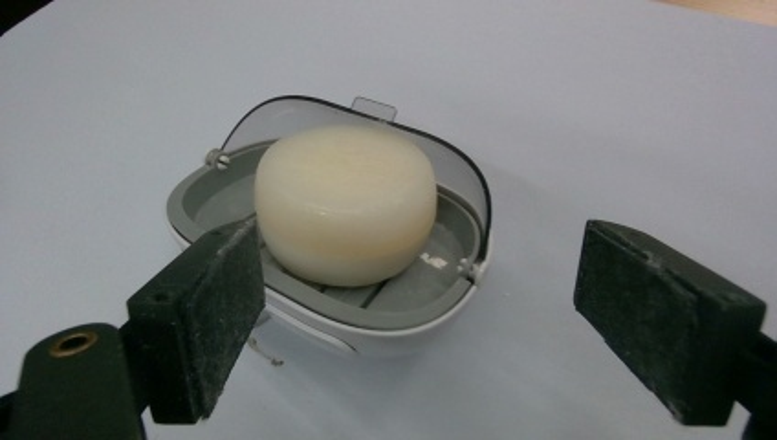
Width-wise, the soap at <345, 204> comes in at 6 cm.
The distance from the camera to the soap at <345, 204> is 13 cm.
